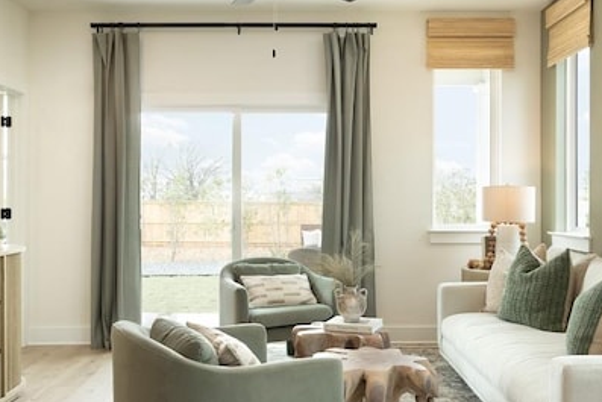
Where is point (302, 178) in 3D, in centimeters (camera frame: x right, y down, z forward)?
(1, -19, 539)

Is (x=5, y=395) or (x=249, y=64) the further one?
(x=249, y=64)

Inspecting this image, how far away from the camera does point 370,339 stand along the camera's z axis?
348cm

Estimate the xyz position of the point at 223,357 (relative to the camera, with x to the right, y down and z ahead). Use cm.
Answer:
(-27, 54, 223)

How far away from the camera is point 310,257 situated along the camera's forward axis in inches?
204

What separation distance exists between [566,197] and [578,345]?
2.48 meters

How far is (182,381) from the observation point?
2.04m

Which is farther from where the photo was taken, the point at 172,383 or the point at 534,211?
the point at 534,211

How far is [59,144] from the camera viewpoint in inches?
210

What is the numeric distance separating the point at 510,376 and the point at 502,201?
6.78 feet

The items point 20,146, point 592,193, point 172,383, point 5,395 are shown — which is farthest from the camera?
point 20,146

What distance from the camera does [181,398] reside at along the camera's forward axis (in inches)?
80.3

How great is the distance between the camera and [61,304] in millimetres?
5351

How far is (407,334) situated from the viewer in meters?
5.32

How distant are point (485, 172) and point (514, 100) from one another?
0.64 meters

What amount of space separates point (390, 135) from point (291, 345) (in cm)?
211

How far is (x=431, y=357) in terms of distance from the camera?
482 cm

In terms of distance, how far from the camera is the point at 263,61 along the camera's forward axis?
5.35 m

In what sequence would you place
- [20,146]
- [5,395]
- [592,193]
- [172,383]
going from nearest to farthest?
[172,383], [5,395], [592,193], [20,146]

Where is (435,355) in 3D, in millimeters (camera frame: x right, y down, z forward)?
(1031, 1180, 4877)

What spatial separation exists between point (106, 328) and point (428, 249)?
2.70 m

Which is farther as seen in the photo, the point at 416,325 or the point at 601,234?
the point at 416,325

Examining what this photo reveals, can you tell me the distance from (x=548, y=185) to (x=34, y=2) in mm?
4378
